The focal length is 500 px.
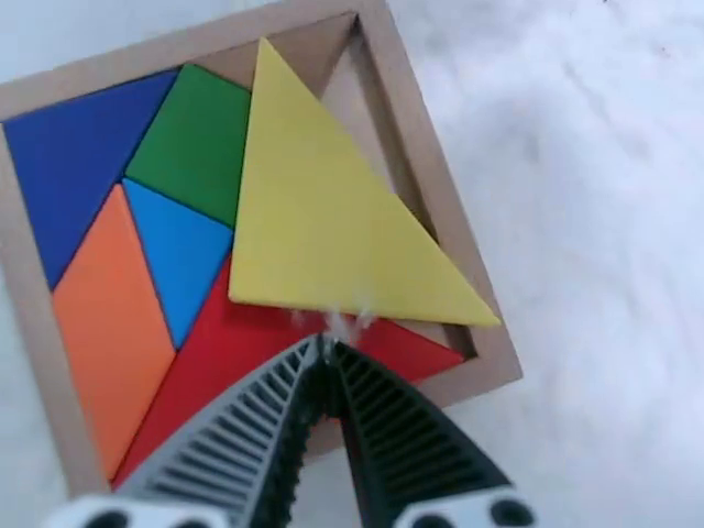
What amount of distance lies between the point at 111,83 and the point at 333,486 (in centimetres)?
11.4

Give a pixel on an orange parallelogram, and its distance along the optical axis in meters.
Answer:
(106, 330), 0.119 meters

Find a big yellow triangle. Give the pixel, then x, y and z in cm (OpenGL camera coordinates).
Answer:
(319,230), at (-0.5, 0.7, -12.2)

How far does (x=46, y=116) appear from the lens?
4.72 inches

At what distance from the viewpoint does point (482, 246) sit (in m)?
0.131

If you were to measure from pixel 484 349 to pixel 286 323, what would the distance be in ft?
0.161

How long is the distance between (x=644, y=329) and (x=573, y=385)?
2.4 cm

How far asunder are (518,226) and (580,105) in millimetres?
37

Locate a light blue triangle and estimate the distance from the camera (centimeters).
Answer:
(188, 259), 12.0 centimeters

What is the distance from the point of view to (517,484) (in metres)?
0.130

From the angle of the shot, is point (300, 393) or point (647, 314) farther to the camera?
point (647, 314)

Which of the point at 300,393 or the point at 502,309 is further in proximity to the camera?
the point at 502,309

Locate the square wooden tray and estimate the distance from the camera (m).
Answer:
(440,210), 0.124 m

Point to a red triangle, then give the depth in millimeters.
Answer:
(219, 364), 121 millimeters

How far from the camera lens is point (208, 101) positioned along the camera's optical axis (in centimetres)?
12.1

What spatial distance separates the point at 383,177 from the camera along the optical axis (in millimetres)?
127

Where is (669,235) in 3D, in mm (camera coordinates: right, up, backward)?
(87, 6, -134)

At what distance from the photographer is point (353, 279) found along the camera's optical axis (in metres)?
0.122

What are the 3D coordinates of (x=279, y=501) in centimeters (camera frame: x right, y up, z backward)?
(-1.1, -4.3, -8.9)

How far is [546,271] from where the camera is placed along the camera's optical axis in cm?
13.2

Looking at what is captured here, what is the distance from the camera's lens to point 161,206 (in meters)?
0.119
